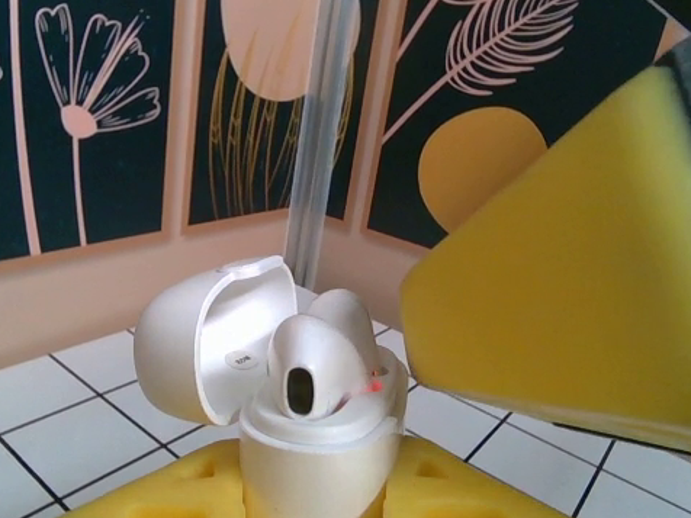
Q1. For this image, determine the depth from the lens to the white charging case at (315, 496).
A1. 0.070 metres

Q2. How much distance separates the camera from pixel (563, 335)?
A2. 0.061 metres

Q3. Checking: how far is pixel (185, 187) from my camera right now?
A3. 0.707 metres

